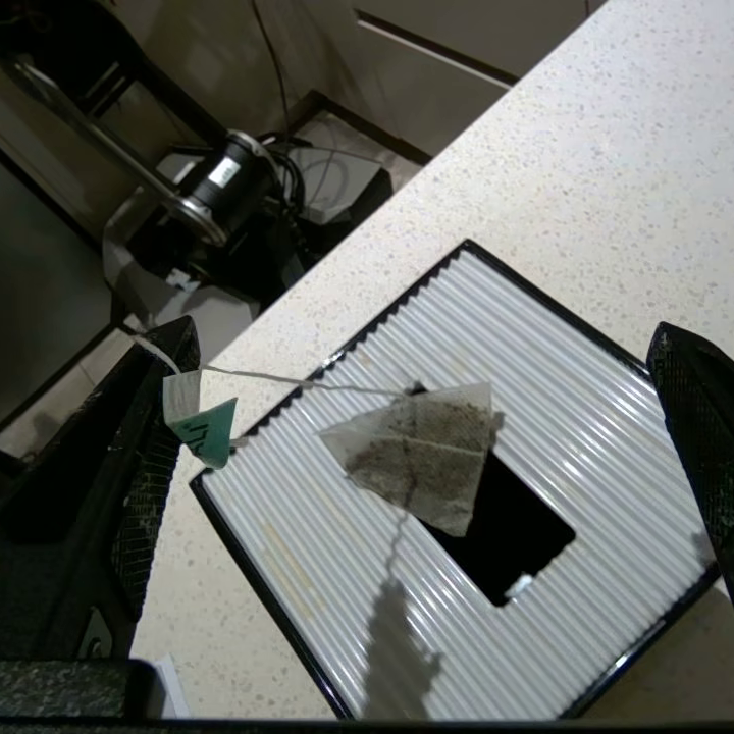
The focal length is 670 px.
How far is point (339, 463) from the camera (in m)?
0.208
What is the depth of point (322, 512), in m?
0.207
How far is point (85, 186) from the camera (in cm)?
153.6
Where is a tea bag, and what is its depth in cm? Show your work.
Position in the image: (408, 450)
Edges: (402, 398), (422, 520)
Size in the image = √((422 - 402)² + (520 - 398)²) = 124 px
Physical size ≈ 3.8 cm
Distance from the camera = focal length × physical size / size in the image = 670 × 3.8 / 124 = 20.5 cm
